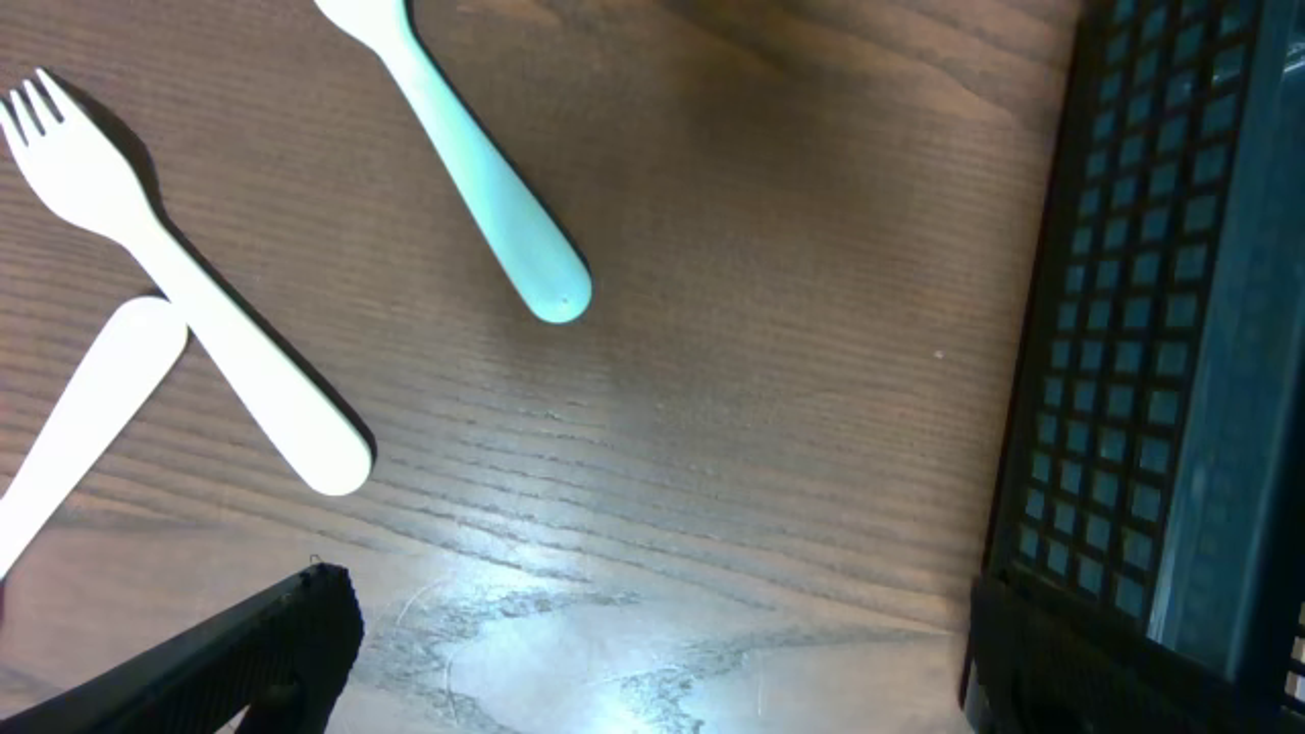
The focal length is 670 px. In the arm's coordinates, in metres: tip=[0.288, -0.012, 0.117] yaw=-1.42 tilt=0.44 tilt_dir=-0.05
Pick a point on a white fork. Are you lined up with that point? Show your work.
White fork: at (74, 166)
Where the gripper would land: (618, 457)
Error right in the image ≈ -0.166 m
Error up in the image ≈ 0.091 m
Image right, in the arm's axes = (cos(yaw), sin(yaw)) = (cos(-1.42), sin(-1.42)) = (0.150, -0.989)
Image up, in the arm's axes = (-sin(yaw), cos(yaw)) = (0.989, 0.150)
Move = error right * image right + error up * image up = -0.166 * (0.150, -0.989) + 0.091 * (0.989, 0.150) = (0.065, 0.178) m
Goal = tip + move = (0.288, -0.012) + (0.065, 0.178) = (0.353, 0.166) m
Distance to move = sqrt(0.065^2 + 0.178^2) = 0.189 m
Lined up (within 0.02 m)? 0.189 >= 0.02, so no
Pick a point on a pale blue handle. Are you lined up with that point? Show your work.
Pale blue handle: at (537, 255)
Where the gripper would land: (618, 457)
Error right in the image ≈ -0.027 m
Error up in the image ≈ 0.067 m
Image right, in the arm's axes = (cos(yaw), sin(yaw)) = (cos(-1.42), sin(-1.42)) = (0.150, -0.989)
Image up, in the arm's axes = (-sin(yaw), cos(yaw)) = (0.989, 0.150)
Move = error right * image right + error up * image up = -0.027 * (0.150, -0.989) + 0.067 * (0.989, 0.150) = (0.062, 0.037) m
Goal = tip + move = (0.288, -0.012) + (0.062, 0.037) = (0.350, 0.025) m
Distance to move = sqrt(0.062^2 + 0.037^2) = 0.072 m
Lined up (within 0.02 m)? 0.072 >= 0.02, so no
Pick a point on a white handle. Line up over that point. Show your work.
White handle: at (137, 345)
Where the gripper would land: (618, 457)
Error right in the image ≈ -0.152 m
Error up in the image ≈ 0.036 m
Image right, in the arm's axes = (cos(yaw), sin(yaw)) = (cos(-1.42), sin(-1.42)) = (0.150, -0.989)
Image up, in the arm's axes = (-sin(yaw), cos(yaw)) = (0.989, 0.150)
Move = error right * image right + error up * image up = -0.152 * (0.150, -0.989) + 0.036 * (0.989, 0.150) = (0.013, 0.156) m
Goal = tip + move = (0.288, -0.012) + (0.013, 0.156) = (0.301, 0.144) m
Distance to move = sqrt(0.013^2 + 0.156^2) = 0.157 m
Lined up already (within 0.02 m)? 0.157 >= 0.02, so no
